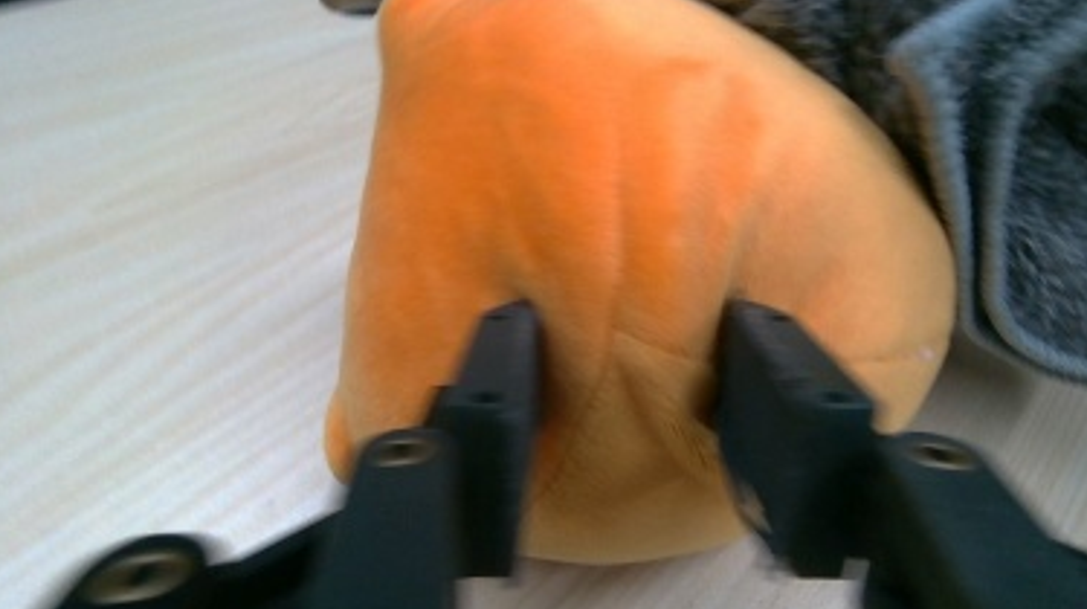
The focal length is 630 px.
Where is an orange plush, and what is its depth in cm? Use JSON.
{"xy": [624, 175], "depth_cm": 9.2}
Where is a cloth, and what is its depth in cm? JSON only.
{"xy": [972, 56], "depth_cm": 11.4}
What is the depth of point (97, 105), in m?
0.258
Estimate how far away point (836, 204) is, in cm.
10.4
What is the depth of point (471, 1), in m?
0.105
